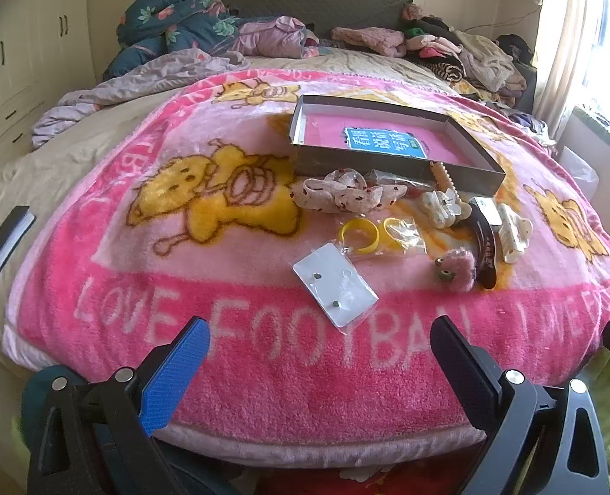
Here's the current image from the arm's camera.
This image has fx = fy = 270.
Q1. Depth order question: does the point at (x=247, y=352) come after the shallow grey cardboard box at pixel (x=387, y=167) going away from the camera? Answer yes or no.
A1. no

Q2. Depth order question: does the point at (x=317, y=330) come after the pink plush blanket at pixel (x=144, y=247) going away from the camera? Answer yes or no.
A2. no

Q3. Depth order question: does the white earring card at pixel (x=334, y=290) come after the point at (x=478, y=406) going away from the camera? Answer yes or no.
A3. yes

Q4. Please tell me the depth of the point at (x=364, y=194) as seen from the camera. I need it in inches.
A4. 8.5 in

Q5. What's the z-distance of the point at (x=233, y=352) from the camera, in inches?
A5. 7.3 in

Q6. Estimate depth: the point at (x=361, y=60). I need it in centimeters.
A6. 109.7 cm

